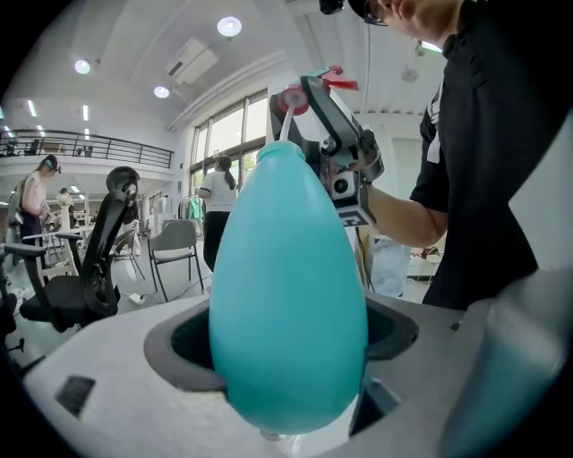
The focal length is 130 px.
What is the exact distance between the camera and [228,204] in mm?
1230

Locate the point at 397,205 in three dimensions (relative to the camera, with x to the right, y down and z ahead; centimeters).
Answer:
(21.2, -4.3, 21.3)

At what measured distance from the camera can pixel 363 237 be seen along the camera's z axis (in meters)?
1.368

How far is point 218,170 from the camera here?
123.6 centimetres

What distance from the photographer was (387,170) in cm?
196.4

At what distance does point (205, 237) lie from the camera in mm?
1112

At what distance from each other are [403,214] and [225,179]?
1.376m

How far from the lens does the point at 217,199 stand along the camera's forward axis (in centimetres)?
119.2

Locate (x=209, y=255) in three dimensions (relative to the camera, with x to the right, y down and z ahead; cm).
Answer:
(-68.3, 24.3, 108.9)

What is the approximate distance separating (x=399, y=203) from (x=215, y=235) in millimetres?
1236

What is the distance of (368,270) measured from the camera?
3.980ft

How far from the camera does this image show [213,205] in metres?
1.177

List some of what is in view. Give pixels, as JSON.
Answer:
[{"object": "upright bottle", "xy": [287, 294]}]
